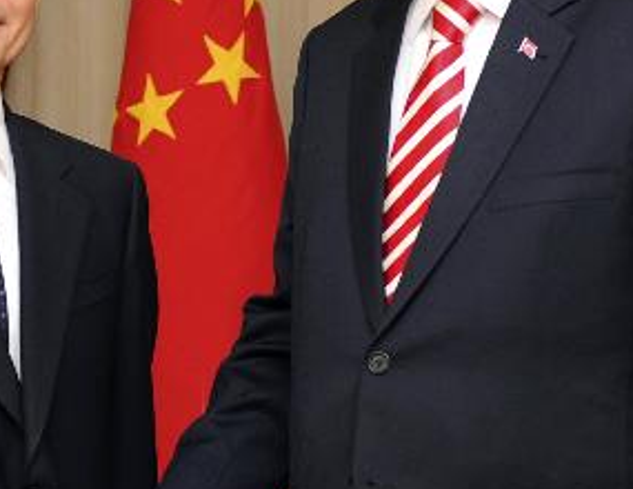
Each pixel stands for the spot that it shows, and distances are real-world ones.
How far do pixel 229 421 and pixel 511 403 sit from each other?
1.65ft

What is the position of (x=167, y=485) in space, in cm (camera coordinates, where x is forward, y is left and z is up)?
(226, 19, -30)

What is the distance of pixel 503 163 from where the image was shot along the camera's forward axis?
1964 millimetres

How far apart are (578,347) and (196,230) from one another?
1894mm

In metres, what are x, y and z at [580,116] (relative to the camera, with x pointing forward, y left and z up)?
(1.95, -0.28, 0.14)

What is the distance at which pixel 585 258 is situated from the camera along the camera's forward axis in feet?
6.29

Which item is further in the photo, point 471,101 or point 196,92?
point 196,92

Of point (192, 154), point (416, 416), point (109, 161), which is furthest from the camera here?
point (192, 154)

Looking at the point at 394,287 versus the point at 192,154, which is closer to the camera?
the point at 394,287

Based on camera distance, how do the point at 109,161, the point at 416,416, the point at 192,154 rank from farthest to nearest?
the point at 192,154, the point at 109,161, the point at 416,416

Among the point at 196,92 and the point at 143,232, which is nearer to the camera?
the point at 143,232

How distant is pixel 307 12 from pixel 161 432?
1.17 m

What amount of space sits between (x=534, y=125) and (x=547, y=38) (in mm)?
107

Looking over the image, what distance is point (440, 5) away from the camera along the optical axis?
2121 millimetres

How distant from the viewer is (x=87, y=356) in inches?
85.2

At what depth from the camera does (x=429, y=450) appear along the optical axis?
1939mm

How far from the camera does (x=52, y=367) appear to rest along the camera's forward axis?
6.84 ft

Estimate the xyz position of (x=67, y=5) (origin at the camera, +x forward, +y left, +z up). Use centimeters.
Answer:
(424, 59, 57)

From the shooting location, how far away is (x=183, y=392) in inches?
145

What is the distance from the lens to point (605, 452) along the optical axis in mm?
1900

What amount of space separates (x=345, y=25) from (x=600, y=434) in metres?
0.65

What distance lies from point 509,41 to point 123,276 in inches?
23.3

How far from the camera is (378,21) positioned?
223 centimetres
